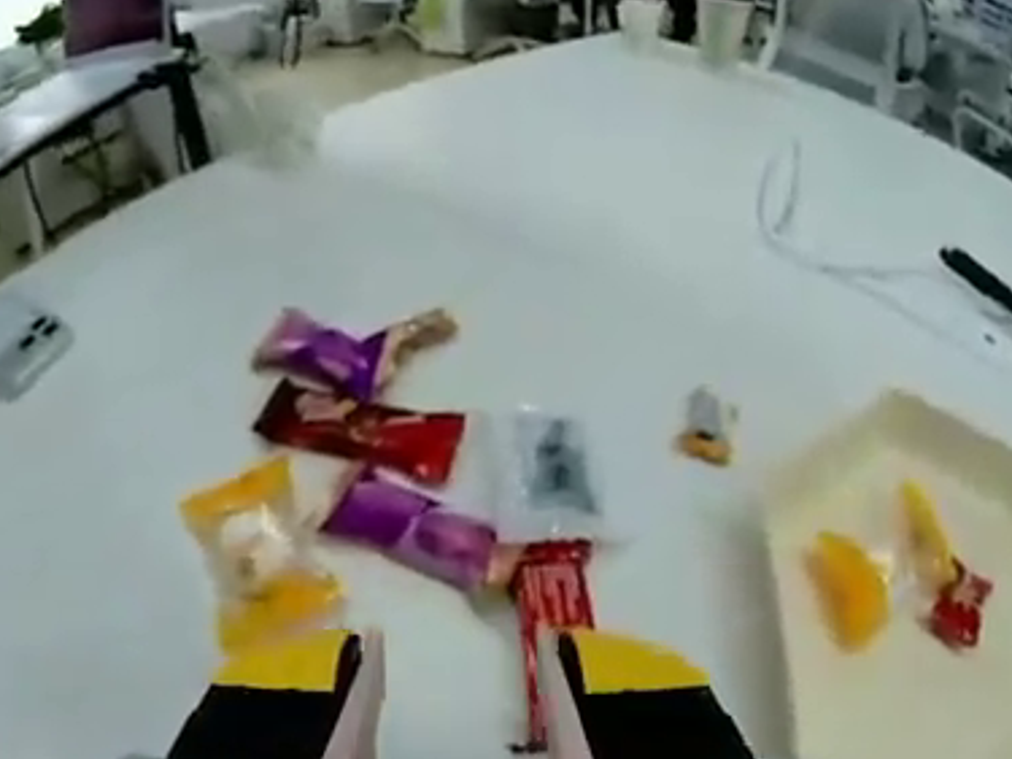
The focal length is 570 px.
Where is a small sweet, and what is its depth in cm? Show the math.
Position in the image: (387, 517)
Opposite edges: (408, 567), (437, 502)
Apparent size = √((437 − 408)² + (567 − 502)²) = 71 px
True size ≈ 2.8 cm
Distance from the camera = focal length × true size / apparent size = 570 × 2.8 / 71 = 22.5 cm
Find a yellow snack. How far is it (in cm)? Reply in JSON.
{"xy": [843, 571], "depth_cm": 17.6}
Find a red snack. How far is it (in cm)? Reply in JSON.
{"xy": [416, 444], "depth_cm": 24.6}
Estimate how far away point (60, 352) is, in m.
0.32
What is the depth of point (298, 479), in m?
0.25
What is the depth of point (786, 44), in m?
1.44
